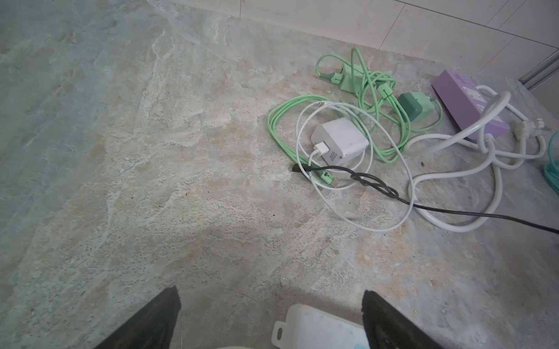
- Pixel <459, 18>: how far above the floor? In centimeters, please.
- 6.9 centimetres
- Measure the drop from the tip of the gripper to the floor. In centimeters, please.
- 8.3 centimetres
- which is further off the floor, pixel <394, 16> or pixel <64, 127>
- pixel <394, 16>
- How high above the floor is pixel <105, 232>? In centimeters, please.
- 0.0 centimetres
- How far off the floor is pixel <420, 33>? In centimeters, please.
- 3.1 centimetres
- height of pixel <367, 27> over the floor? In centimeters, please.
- 1.9 centimetres
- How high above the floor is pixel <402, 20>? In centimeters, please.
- 4.3 centimetres
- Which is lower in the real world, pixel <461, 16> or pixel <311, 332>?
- pixel <311, 332>
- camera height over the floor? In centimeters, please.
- 18.8 centimetres
